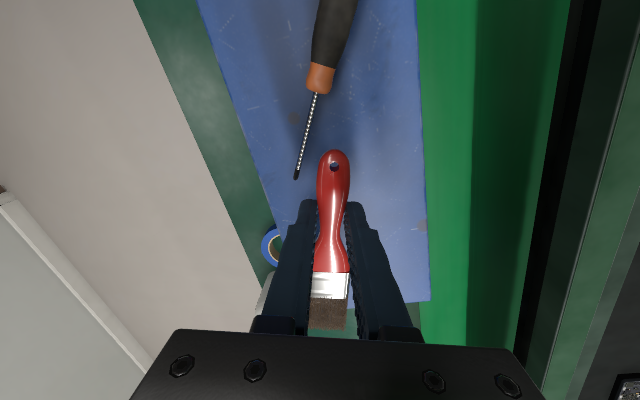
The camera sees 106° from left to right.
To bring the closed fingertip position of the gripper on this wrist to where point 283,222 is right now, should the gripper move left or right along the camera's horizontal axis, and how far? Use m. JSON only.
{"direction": "left", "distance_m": 0.042}

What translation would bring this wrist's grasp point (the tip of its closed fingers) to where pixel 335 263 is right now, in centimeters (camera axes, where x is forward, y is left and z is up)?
(1.0, -0.4, -3.9)

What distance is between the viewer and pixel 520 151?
427 mm

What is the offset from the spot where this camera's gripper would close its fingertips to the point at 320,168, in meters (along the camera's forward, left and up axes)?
(-0.019, 0.007, 0.027)

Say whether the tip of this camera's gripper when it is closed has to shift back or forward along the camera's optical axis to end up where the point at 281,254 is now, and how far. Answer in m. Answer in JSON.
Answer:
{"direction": "back", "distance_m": 0.063}

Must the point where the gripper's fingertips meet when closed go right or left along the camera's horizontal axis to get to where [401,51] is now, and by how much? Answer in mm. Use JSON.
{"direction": "right", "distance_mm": 47}

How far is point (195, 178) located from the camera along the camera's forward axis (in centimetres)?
133.8

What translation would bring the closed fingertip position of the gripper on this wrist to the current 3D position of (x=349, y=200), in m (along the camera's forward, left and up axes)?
(0.048, -0.019, 0.007)

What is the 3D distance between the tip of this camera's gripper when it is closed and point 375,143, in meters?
0.07

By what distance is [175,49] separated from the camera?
388mm

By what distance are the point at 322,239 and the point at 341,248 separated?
0.02 metres

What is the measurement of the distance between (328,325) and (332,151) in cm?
14.9

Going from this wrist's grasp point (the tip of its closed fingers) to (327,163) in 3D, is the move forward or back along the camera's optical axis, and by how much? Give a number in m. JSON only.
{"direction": "back", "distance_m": 0.022}

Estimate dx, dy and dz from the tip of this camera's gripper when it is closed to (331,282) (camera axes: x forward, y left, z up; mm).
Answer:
(17, -1, -55)

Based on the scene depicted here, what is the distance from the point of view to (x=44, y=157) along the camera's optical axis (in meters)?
1.35

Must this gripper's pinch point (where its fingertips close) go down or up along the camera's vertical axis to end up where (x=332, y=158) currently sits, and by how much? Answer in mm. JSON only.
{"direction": "up", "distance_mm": 33}

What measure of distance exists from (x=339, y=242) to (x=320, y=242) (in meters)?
0.01

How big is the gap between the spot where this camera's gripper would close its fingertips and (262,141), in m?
0.08

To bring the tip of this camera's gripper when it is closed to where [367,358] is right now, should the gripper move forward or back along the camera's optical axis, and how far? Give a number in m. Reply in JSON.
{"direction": "back", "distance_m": 0.114}

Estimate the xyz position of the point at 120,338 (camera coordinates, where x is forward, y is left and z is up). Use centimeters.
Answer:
(194.0, 159.0, -110.4)
